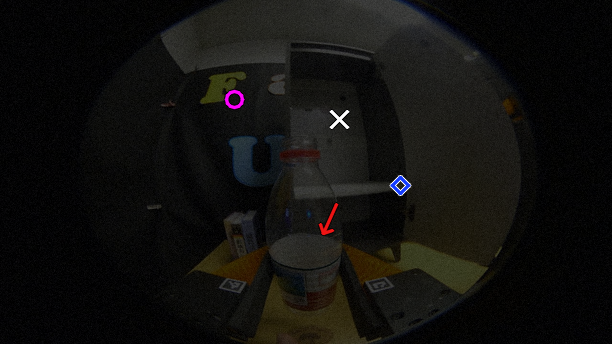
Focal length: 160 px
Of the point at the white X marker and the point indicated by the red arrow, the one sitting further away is the point at the white X marker.
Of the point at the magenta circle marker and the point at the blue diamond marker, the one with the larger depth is the point at the magenta circle marker.
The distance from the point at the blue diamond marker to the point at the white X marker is 43.2 cm.
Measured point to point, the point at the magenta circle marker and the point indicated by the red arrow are 96.7 cm apart.
